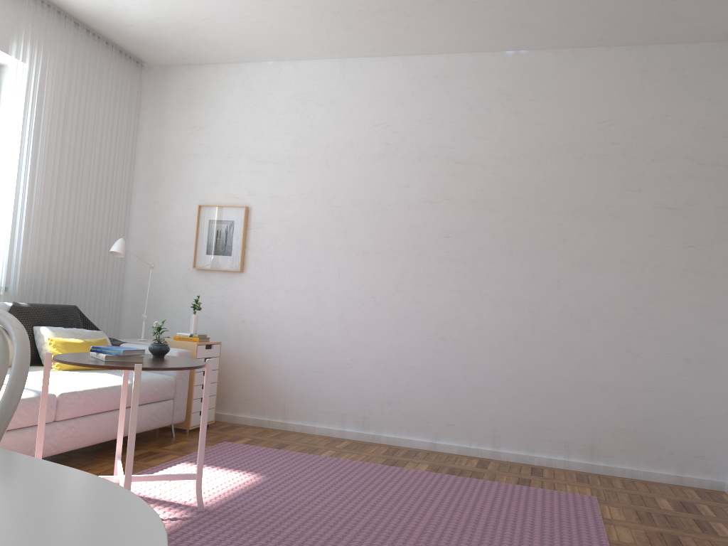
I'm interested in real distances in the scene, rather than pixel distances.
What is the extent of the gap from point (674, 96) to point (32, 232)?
4430mm

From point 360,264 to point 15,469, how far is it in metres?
4.17

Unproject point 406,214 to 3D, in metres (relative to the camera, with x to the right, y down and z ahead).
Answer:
(0.31, -0.52, 4.69)

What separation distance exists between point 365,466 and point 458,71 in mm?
2882

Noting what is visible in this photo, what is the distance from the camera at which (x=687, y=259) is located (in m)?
4.13

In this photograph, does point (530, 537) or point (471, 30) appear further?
point (471, 30)

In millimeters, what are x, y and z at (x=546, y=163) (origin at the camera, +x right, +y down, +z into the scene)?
(1280, -844, 4426)

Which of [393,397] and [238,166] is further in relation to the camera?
[238,166]

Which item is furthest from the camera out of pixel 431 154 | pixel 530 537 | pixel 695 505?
pixel 431 154

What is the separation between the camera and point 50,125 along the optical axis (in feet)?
14.4

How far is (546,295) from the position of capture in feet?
14.3

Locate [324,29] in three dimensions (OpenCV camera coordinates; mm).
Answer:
(-277, -1787, 4426)

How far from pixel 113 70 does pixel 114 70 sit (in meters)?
0.04

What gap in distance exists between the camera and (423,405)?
4.56 meters

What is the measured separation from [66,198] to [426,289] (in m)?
2.71

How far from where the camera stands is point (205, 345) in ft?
15.8

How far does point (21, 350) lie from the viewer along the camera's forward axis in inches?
35.0

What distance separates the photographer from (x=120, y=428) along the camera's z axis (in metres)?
2.99

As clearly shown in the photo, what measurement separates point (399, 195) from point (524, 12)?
4.87 feet

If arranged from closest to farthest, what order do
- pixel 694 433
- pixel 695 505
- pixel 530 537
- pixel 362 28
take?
pixel 530 537 → pixel 695 505 → pixel 694 433 → pixel 362 28

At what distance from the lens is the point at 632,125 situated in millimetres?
4278

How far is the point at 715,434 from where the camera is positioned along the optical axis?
4021 millimetres

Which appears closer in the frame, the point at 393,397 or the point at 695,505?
the point at 695,505
